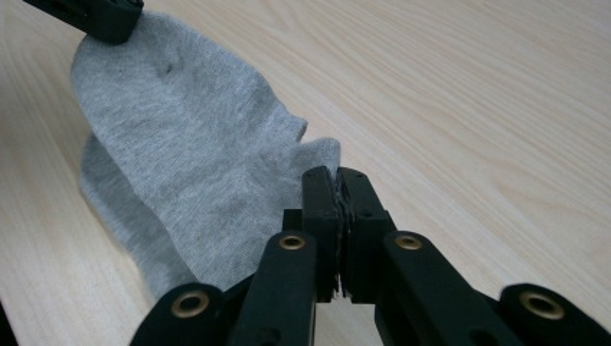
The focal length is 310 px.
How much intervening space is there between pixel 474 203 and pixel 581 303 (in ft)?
0.229

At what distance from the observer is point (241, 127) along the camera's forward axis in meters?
0.147

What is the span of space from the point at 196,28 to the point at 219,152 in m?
0.165

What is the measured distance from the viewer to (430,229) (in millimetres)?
179

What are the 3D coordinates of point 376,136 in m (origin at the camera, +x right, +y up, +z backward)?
(0.049, 0.025, -0.213)

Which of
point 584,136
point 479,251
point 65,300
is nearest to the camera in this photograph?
point 65,300

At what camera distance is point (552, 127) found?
23.1 cm

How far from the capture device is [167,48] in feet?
0.504

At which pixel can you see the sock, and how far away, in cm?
(188, 143), 15.1 cm

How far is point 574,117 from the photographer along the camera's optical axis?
23.8 cm

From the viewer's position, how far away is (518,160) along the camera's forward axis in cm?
21.1

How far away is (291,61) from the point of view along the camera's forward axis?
0.246m

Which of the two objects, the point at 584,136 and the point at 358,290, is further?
the point at 584,136

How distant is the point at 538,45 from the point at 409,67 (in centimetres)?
13.7

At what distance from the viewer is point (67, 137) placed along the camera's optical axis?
0.632ft

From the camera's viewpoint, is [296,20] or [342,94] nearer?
[342,94]

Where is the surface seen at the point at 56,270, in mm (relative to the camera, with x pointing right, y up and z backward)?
(-121, -48, -152)

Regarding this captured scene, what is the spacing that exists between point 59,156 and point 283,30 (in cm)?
18.7
